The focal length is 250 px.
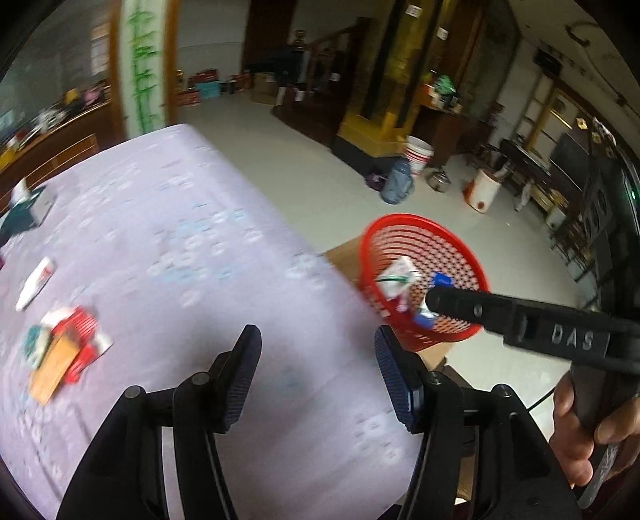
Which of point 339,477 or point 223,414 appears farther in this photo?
point 339,477

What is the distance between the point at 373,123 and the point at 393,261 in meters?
1.726

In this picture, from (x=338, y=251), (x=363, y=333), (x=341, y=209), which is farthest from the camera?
(x=341, y=209)

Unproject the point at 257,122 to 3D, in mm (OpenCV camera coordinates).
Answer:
(-724, -1701, 2488)

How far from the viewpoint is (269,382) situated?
0.684 feet

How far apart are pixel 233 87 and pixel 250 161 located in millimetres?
2761

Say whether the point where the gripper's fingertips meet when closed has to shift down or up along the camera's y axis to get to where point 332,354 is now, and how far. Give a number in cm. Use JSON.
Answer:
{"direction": "down", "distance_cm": 5.3}

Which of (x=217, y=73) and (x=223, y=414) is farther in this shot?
(x=217, y=73)

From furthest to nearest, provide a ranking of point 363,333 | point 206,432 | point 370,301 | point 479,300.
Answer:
1. point 370,301
2. point 363,333
3. point 479,300
4. point 206,432

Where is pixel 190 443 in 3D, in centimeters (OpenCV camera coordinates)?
(-3.5, 4.8, 4.7)

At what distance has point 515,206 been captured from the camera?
2.622 meters

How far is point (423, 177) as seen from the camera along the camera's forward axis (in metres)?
2.275

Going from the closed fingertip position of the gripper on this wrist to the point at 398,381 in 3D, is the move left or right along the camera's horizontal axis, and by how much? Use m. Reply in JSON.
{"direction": "right", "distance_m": 0.029}

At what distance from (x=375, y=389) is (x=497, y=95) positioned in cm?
522.7

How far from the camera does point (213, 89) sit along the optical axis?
302.4 centimetres

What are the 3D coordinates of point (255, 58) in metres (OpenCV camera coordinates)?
(-1.127, -3.674, 3.087)

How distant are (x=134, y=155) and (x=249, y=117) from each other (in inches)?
106.07

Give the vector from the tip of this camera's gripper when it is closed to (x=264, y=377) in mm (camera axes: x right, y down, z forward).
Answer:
(-51, 70, 80)

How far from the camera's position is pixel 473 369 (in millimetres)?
1056

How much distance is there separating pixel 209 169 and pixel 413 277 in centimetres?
41.1

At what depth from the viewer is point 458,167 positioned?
2.842 metres

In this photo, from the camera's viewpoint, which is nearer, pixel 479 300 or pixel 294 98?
pixel 479 300

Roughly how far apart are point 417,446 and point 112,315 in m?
0.357

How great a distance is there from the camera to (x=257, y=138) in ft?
7.162

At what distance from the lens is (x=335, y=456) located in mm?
170

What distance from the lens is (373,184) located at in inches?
74.81

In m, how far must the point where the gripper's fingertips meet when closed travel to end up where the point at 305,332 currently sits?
0.120
